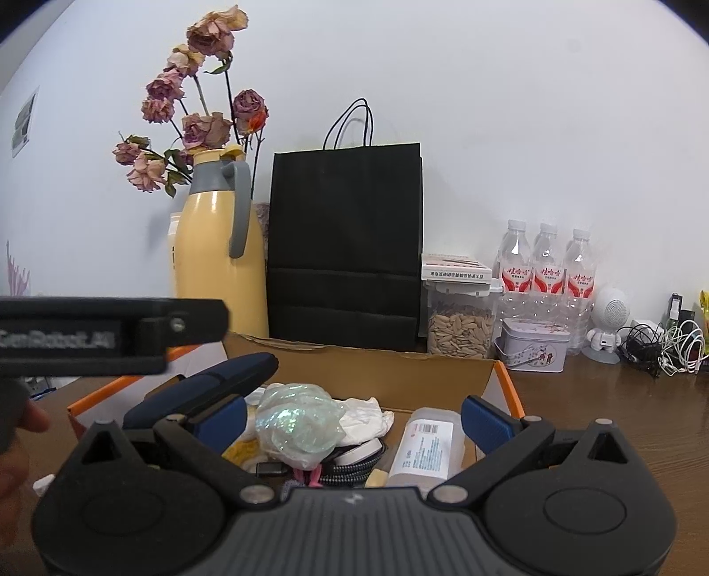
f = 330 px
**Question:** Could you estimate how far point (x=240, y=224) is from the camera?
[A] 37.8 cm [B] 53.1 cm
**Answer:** [A] 37.8 cm

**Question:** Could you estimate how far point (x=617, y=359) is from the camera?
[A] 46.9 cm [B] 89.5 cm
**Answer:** [A] 46.9 cm

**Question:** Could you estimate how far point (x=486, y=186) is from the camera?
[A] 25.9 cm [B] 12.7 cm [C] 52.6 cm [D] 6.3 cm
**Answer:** [C] 52.6 cm

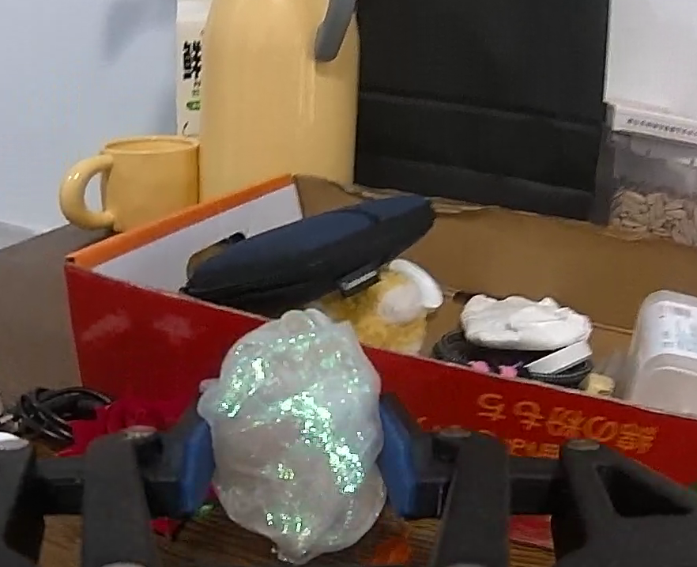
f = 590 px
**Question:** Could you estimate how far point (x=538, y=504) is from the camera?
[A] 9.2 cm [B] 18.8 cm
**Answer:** [A] 9.2 cm

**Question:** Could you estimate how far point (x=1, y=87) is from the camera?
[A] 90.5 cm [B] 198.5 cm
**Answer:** [A] 90.5 cm

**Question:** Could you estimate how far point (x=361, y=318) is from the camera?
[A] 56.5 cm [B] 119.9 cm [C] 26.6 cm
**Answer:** [C] 26.6 cm

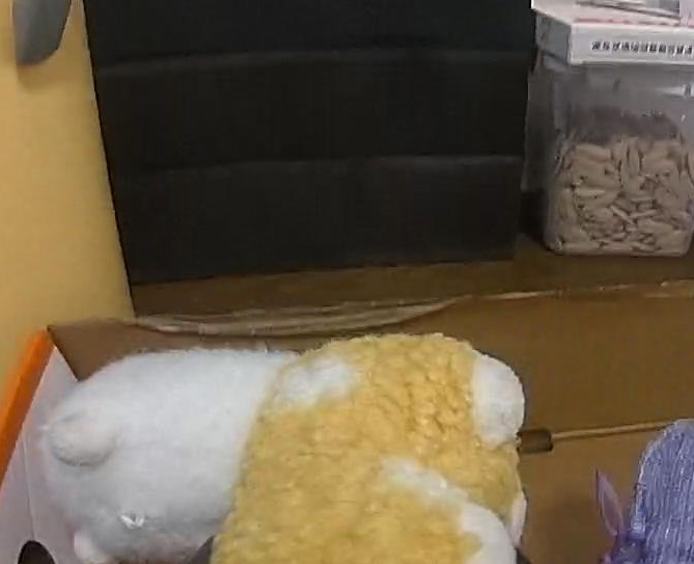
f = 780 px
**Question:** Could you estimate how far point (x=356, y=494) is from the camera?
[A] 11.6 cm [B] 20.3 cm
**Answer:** [A] 11.6 cm

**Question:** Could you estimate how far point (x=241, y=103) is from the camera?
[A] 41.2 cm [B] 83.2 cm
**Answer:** [A] 41.2 cm

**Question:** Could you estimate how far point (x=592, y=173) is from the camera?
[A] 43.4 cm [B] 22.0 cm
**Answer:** [A] 43.4 cm

